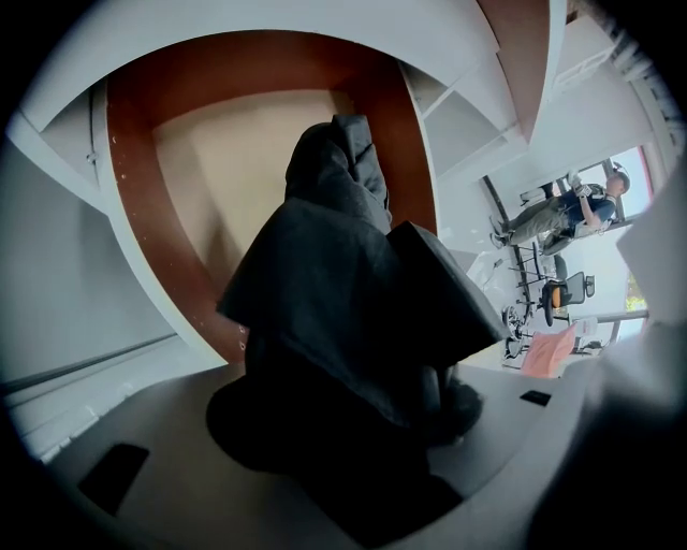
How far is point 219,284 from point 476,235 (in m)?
1.928

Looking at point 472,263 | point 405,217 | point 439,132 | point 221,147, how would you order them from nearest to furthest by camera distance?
point 221,147, point 472,263, point 405,217, point 439,132

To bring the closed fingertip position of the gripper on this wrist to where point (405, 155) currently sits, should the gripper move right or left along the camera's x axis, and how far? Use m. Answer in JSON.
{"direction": "right", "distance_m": 0.073}

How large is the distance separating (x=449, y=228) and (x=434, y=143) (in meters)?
0.799

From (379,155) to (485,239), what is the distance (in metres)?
1.994

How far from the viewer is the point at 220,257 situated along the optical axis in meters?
0.152

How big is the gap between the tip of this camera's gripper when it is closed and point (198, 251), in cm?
18.3

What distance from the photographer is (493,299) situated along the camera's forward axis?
1514 mm

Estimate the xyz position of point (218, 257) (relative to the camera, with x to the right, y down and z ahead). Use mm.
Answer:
(-137, -17, 151)

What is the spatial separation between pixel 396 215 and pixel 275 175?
0.621ft

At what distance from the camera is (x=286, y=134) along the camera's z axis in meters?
0.157

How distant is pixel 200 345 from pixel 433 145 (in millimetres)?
846

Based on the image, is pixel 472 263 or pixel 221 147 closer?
pixel 221 147

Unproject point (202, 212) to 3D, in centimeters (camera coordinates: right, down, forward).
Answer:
(-14.9, -6.4, 13.2)

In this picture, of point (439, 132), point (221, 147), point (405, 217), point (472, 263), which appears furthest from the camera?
point (439, 132)

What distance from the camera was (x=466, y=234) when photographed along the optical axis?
1261 millimetres

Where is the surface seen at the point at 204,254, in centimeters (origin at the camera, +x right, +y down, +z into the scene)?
(-15.0, -2.1, 14.2)

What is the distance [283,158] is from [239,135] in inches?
2.30

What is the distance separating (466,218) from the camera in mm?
1277

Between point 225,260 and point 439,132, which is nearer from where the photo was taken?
point 225,260

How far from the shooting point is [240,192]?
0.150 meters

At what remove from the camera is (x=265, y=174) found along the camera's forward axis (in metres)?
0.159

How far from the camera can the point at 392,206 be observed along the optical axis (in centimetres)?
25.1

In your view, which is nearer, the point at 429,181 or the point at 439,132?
the point at 429,181

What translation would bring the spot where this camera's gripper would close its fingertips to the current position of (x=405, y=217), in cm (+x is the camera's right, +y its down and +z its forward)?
(8.8, -14.2, 13.1)

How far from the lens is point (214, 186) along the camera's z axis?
13.2 centimetres
